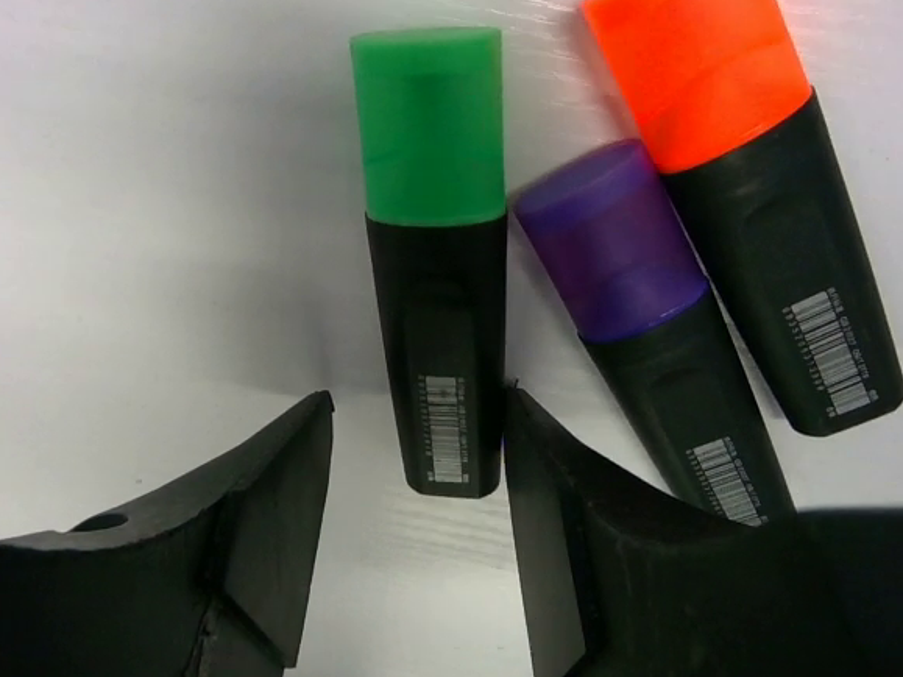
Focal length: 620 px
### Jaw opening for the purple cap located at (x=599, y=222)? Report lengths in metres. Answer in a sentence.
The breadth of the purple cap located at (x=599, y=222) is about 0.025 m.

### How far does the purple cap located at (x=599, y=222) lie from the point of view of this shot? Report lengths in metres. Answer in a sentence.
The photo places the purple cap located at (x=599, y=222) at a depth of 0.110 m.

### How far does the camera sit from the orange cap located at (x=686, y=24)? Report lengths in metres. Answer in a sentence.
The distance between the lens and the orange cap located at (x=686, y=24) is 0.094 m.

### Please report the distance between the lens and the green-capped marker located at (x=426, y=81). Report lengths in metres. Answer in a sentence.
The camera is separated from the green-capped marker located at (x=426, y=81) by 0.100 m.

